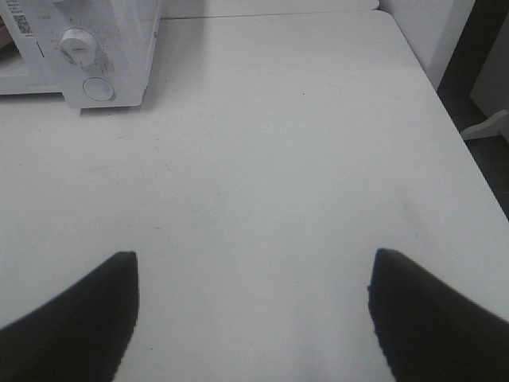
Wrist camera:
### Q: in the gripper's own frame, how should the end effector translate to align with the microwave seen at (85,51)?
I'd say 17.5 centimeters left and 4.3 centimeters up.

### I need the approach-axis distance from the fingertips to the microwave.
Roughly 35.3 centimeters ahead of the tips.

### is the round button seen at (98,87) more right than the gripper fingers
no

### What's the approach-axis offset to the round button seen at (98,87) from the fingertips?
The round button seen at (98,87): 39.6 centimeters.

